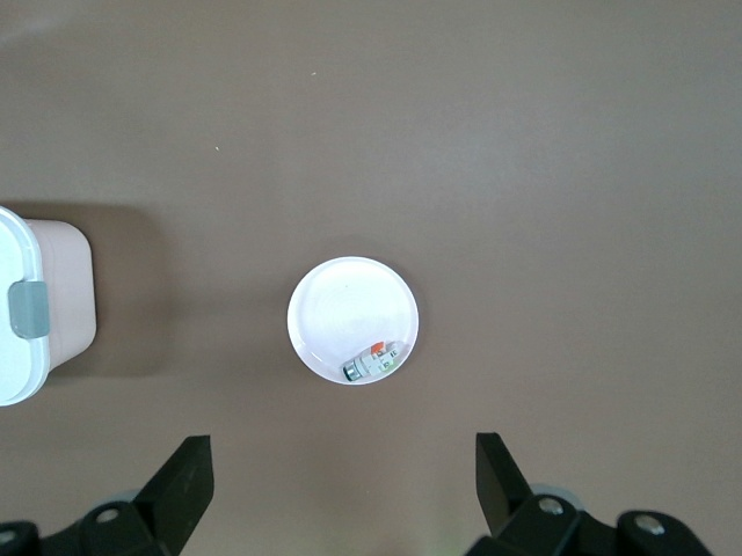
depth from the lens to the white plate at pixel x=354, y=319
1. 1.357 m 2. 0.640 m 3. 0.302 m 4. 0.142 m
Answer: 2.
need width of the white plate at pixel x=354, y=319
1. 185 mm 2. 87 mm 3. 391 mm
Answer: 1.
